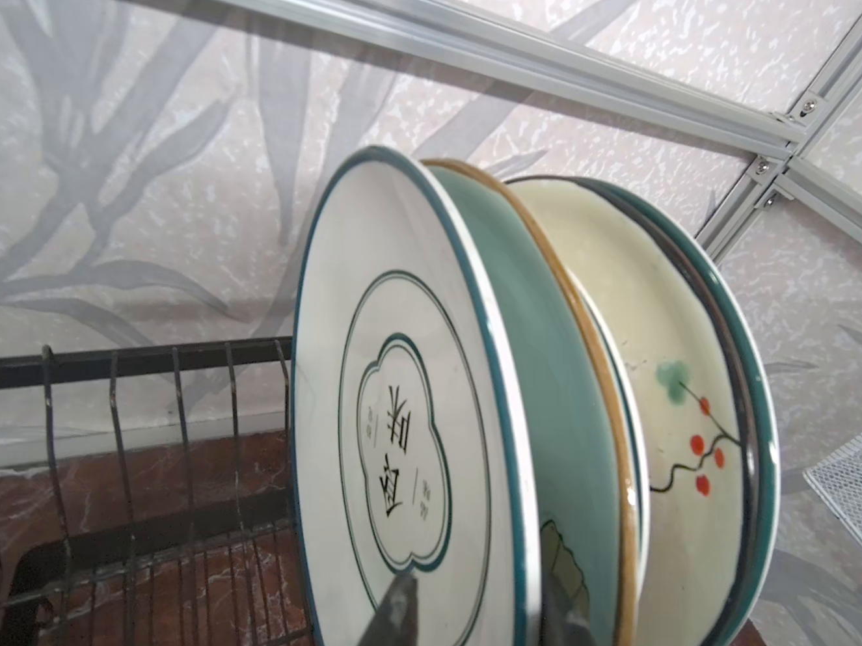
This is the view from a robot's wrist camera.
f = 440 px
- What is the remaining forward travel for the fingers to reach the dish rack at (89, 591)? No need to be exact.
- 0.16 meters.
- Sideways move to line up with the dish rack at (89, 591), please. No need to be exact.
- Left by 0.30 meters.
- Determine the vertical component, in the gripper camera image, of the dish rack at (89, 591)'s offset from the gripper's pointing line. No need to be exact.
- Down by 0.23 meters.
